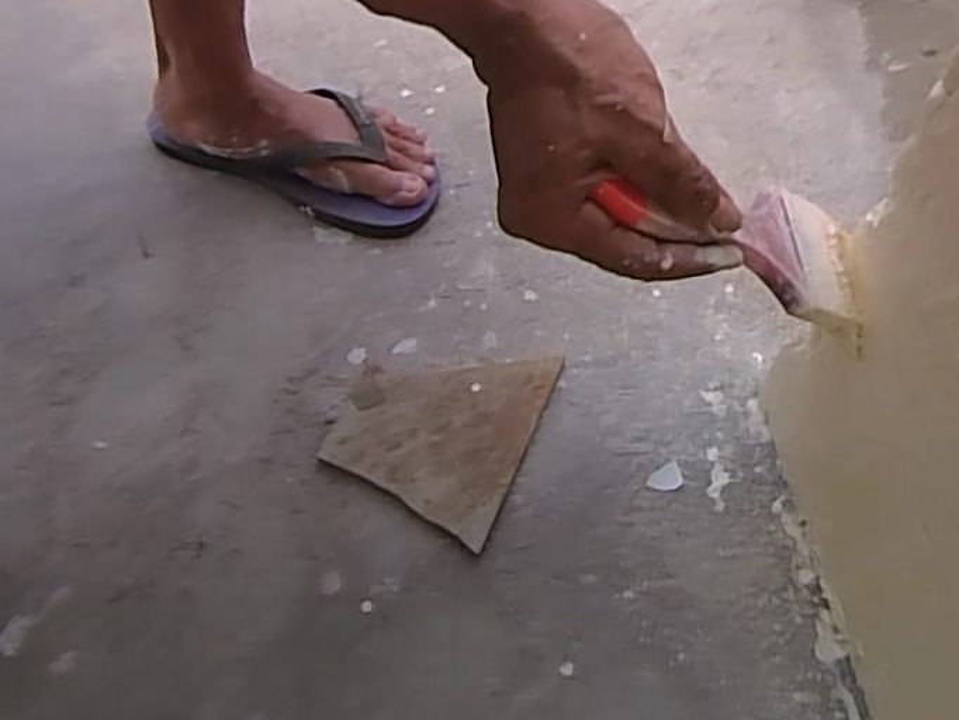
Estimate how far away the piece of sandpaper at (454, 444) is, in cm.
57.2
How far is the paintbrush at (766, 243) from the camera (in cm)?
36.6
